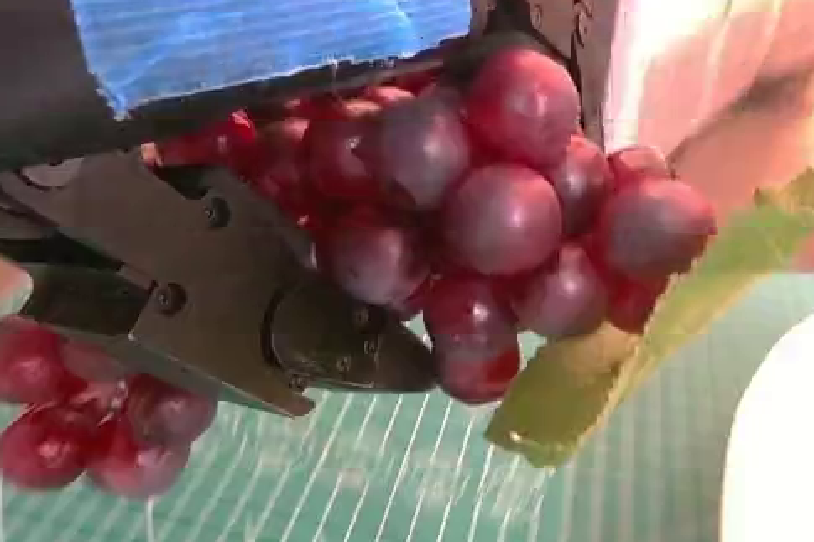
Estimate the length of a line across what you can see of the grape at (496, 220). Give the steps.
Actual size ≈ 2.0 cm
Opposite edges: (442, 220), (561, 220)
Apparent size = 561 - 442 = 119 px
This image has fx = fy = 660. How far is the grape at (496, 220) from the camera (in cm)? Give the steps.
Depth = focal length × actual size / apparent size = 660 × 2.0 / 119 = 11.1 cm
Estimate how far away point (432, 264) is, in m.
0.117
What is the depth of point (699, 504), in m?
0.239
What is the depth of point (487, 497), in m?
0.237
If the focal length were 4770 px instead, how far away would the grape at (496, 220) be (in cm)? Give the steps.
Depth = focal length × actual size / apparent size = 4770 × 2.0 / 119 = 80.2 cm
